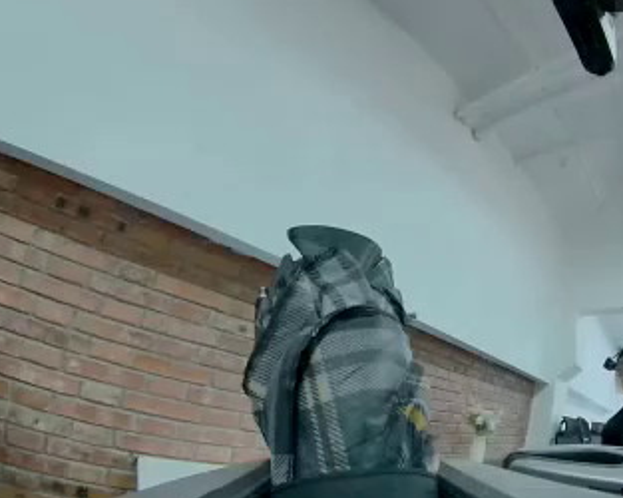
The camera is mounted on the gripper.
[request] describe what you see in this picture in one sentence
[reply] a crumpled grey plaid item, maybe a bag or some fabric, stands up close to the camera in a room with a part brick, part white wall.
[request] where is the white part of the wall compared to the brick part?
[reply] the white part is above the brick part.
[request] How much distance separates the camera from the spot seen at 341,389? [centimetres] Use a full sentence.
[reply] The spot seen at 341,389 is at a depth of 9 cm.
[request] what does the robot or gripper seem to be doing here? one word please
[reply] holding
